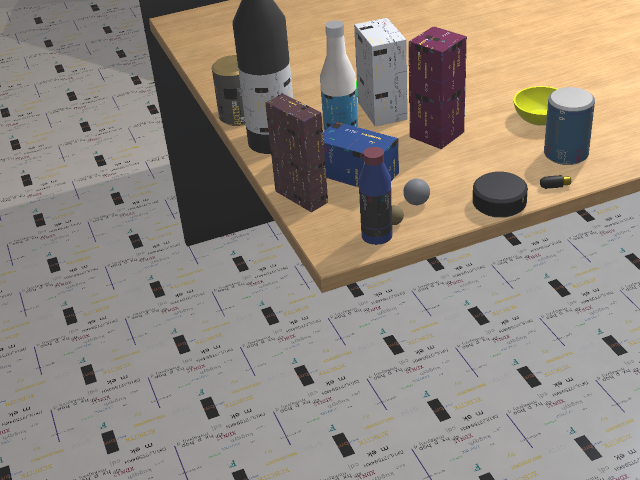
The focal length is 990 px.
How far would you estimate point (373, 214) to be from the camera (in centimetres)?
148.3

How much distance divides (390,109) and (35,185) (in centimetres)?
146.3

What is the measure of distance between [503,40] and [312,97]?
0.431m

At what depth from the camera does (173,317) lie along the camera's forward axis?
2388 millimetres

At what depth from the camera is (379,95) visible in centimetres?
175.3

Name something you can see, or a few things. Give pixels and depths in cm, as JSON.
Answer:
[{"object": "plug", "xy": [555, 181], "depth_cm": 159.0}, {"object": "box", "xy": [350, 150], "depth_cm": 160.3}]

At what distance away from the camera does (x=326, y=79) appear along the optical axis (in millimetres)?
1644

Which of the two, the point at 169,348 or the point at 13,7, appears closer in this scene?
the point at 169,348

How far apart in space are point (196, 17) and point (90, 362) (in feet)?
2.689

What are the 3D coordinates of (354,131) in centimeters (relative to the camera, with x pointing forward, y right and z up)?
(164.7, 5.7, 18.0)

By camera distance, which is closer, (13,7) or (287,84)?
(287,84)

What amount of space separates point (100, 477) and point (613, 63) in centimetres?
130.7

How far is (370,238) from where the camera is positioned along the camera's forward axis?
1.513m

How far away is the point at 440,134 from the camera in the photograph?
5.569 feet

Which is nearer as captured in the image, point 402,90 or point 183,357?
point 402,90

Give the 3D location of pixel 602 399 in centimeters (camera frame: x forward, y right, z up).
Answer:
(209.1, 59.5, -33.6)

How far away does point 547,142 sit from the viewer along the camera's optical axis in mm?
1651

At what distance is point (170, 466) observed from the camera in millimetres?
2026
